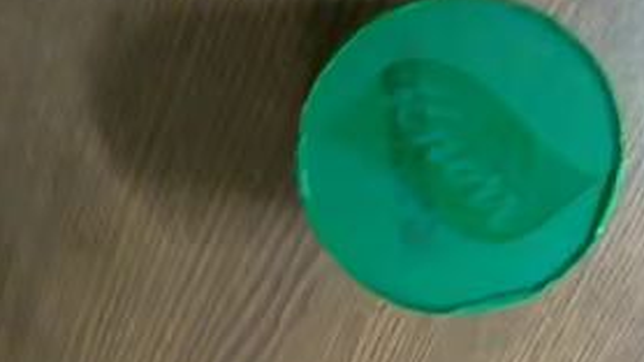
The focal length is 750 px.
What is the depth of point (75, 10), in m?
0.230
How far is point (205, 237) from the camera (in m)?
0.246
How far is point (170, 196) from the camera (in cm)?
24.3
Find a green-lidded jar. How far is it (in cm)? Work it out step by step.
Pixel: (462, 133)
Edges: (345, 269), (574, 39)
Span in pixels = √((574 - 345)² + (269 - 39)²) = 325 px
True span ≈ 6.4 cm
Depth = focal length · true span / span in pixels = 750 · 6.4 / 325 = 14.8 cm
